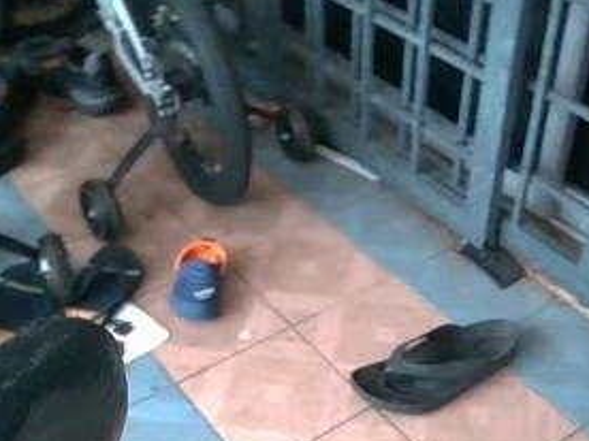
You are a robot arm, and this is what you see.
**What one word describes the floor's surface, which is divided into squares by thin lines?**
Tiled

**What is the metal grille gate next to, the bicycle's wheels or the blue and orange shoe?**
The bicycle's wheels

**Please give distance of the point at (x=406, y=216) from the black sandal at pixel (x=440, y=367). I need it in cm.**
41

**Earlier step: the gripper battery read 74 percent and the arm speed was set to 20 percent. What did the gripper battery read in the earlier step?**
The gripper battery read 74 percent.

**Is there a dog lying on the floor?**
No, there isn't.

